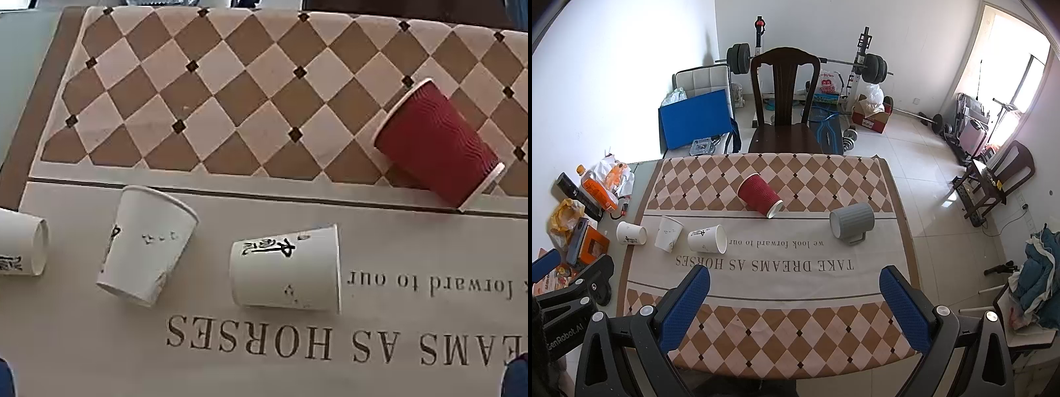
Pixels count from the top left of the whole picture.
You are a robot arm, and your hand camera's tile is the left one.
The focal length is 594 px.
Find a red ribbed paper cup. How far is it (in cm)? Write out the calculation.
Pixel: (434, 146)
Endpoints: (396, 105), (472, 194)
Apparent size = √((472 − 396)² + (194 − 105)²) = 117 px
Real size ≈ 10.8 cm
Depth = focal length × real size / apparent size = 594 × 10.8 / 117 = 54.8 cm
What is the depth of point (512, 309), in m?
0.51
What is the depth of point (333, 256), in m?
0.47
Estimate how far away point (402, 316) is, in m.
0.51
